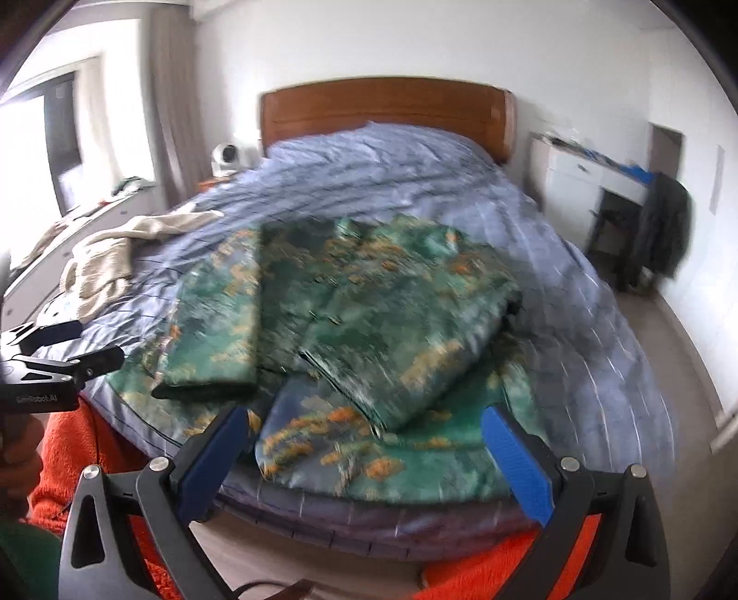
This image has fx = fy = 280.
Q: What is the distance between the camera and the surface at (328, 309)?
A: It's roughly 0.396m from the lens.
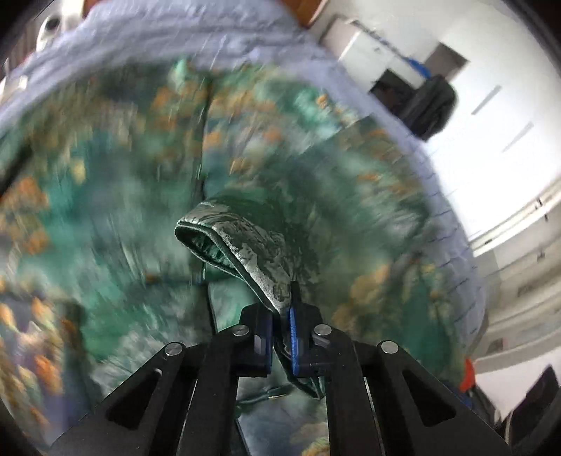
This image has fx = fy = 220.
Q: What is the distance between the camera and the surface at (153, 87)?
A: It's roughly 0.221m from the lens.
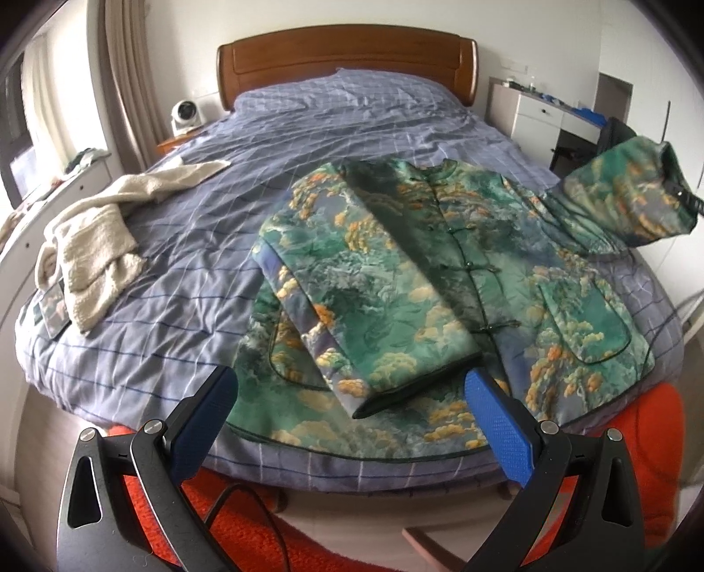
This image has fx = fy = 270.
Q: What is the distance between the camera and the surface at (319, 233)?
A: It's roughly 0.350m from the lens.
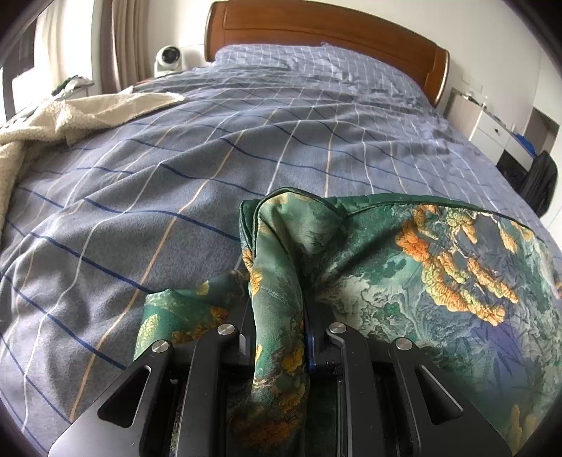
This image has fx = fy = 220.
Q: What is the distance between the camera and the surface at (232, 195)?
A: It's roughly 0.157m from the lens.
